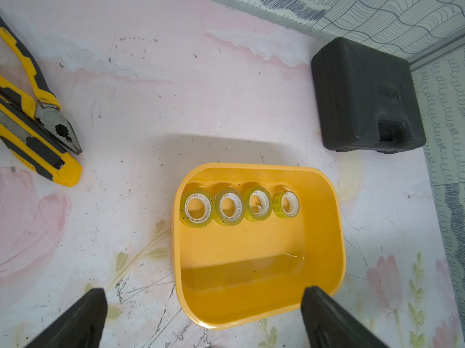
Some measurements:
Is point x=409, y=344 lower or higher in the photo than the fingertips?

Lower.

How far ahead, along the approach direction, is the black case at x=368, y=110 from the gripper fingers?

32.1 cm.

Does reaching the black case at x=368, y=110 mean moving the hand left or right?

Right.

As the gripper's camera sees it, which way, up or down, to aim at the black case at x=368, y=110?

Up.

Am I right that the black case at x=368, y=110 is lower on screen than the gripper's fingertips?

No.

